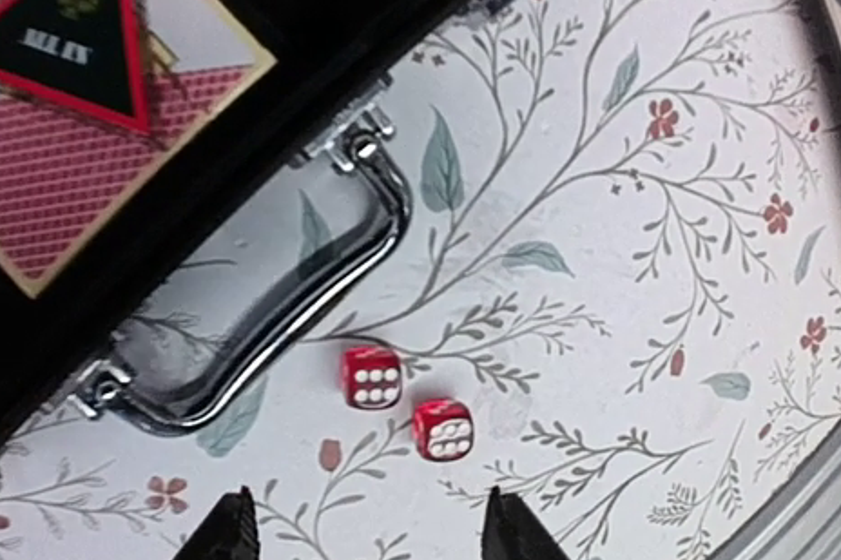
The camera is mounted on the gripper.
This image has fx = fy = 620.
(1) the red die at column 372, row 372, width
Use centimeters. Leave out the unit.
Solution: 1.7
